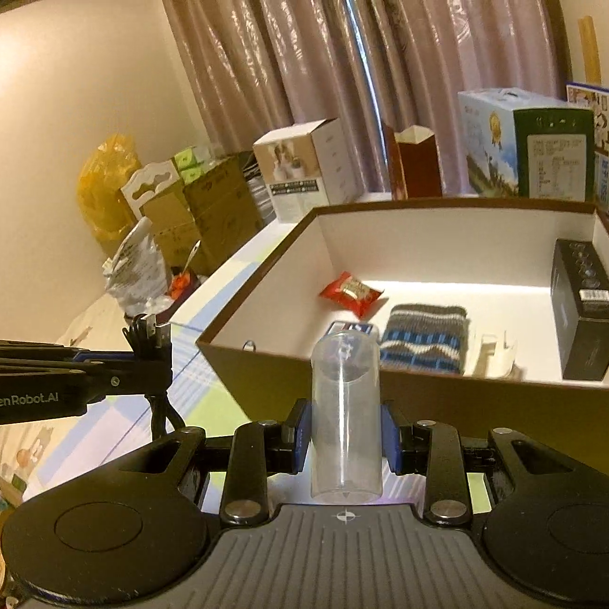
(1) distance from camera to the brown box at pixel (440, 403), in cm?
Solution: 20.0 centimeters
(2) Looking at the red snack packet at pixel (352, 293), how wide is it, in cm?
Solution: 4.0 centimeters
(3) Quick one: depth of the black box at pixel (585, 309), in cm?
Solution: 23.6 centimeters
